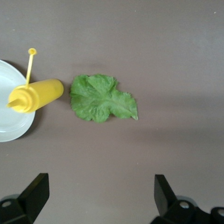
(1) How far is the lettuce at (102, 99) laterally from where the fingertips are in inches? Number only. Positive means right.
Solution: -0.6
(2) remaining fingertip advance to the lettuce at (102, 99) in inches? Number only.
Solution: 10.3
